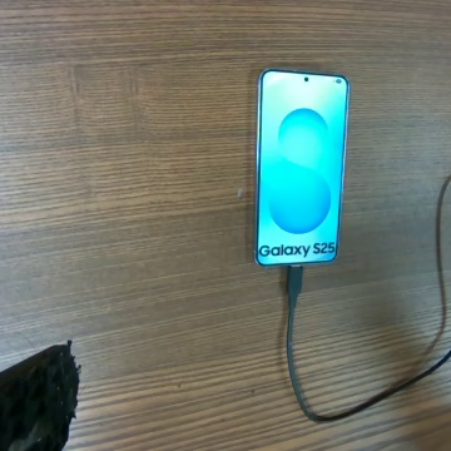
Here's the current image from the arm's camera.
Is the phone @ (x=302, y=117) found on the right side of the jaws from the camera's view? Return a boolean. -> True
